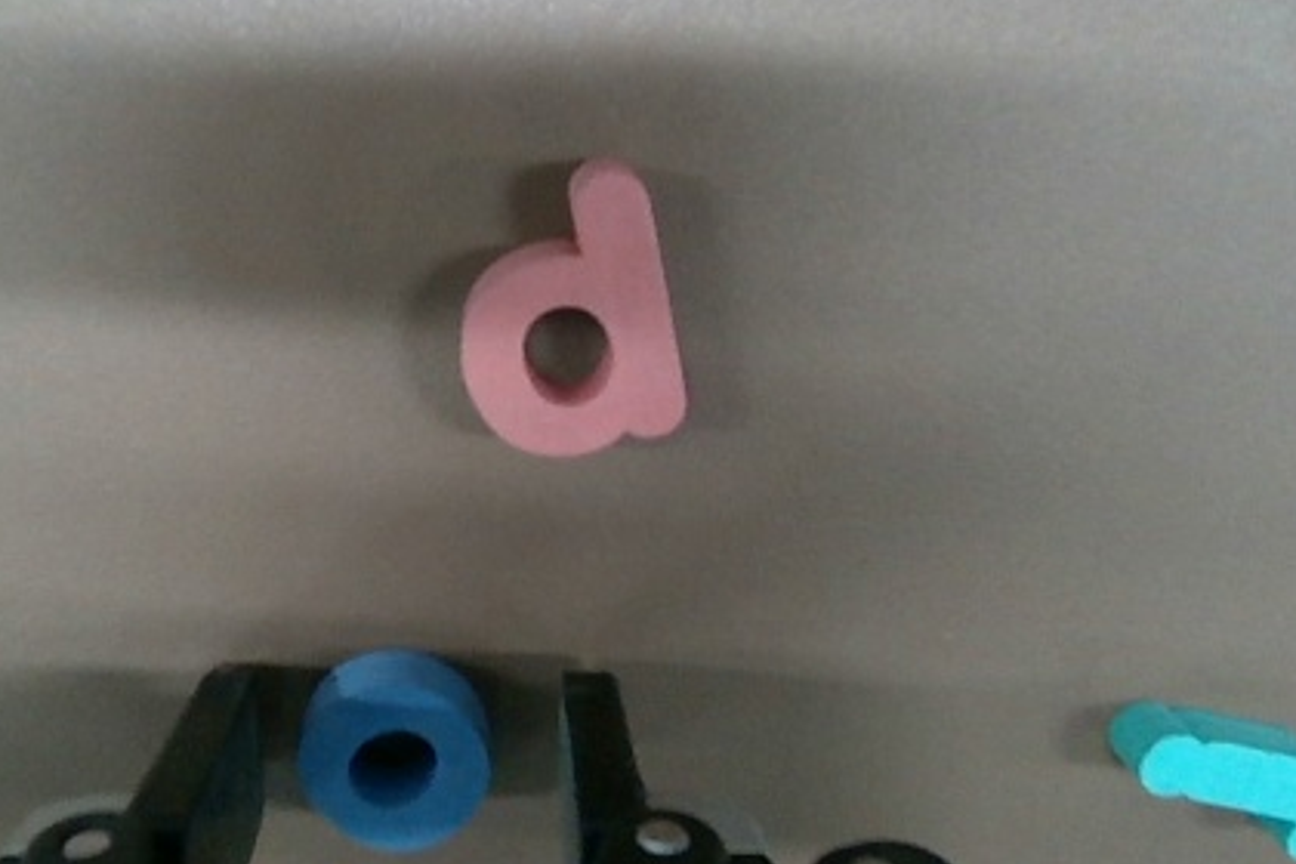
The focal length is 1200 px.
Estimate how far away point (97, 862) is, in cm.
11.2
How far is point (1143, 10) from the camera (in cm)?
13.8
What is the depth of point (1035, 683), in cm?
16.0
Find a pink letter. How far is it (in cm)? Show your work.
Pixel: (606, 276)
Opposite edges: (465, 330), (665, 293)
Apparent size = √((665 − 465)² + (330 − 293)²) = 203 px
Real size ≈ 2.4 cm
Depth = focal length × real size ÷ apparent size = 1200 × 2.4 ÷ 203 = 14.2 cm
